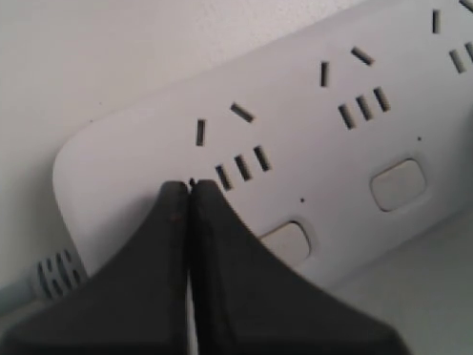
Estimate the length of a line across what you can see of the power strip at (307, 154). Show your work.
Actual size ≈ 7.0 cm
Endpoints: (261, 48), (357, 268)
Size in pixels = √((357 - 261)² + (268 - 48)²) = 240 px
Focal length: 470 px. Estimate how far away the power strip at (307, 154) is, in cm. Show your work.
Distance from the camera = focal length · actual size / size in pixels = 470 · 7.0 / 240 = 13.7 cm
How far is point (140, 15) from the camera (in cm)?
16.2
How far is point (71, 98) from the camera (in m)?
0.15
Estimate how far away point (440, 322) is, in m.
0.17
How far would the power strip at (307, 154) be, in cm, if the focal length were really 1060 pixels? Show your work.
Distance from the camera = focal length · actual size / size in pixels = 1060 · 7.0 / 240 = 30.9 cm
